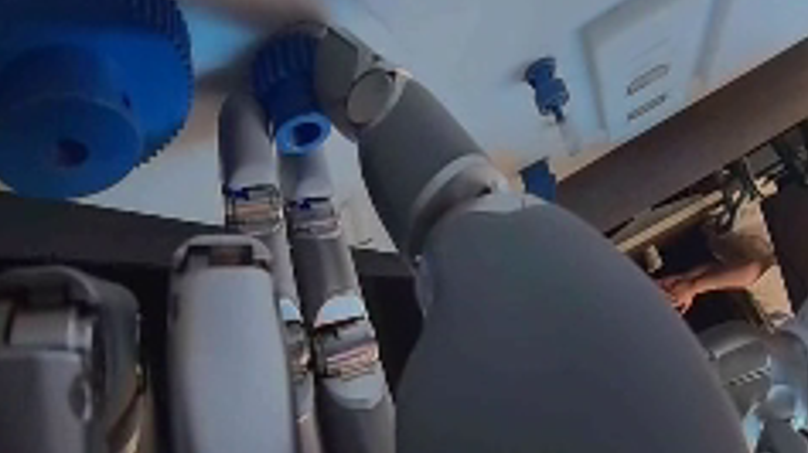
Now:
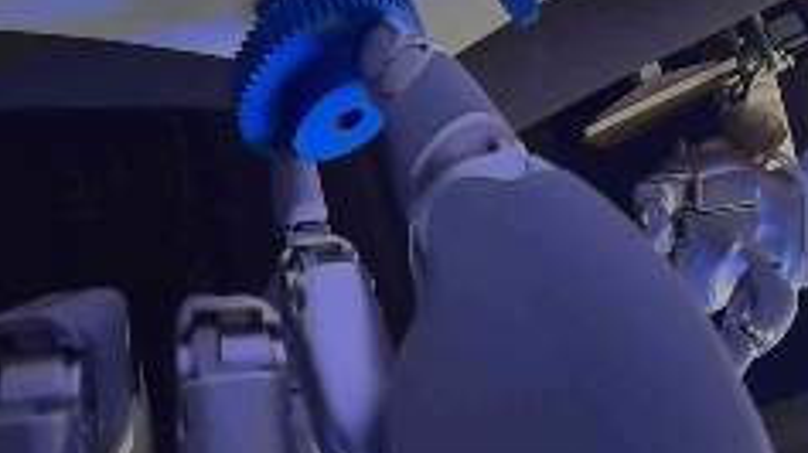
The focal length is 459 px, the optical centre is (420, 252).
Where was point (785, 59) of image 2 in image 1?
[767, 185]
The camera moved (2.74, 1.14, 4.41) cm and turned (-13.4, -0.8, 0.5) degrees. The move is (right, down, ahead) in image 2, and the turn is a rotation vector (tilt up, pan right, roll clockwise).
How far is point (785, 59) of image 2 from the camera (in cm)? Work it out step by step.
Same point in image 1: (767, 185)
Lens distortion: too large to triangulate
Depth ≈ 112.1 cm
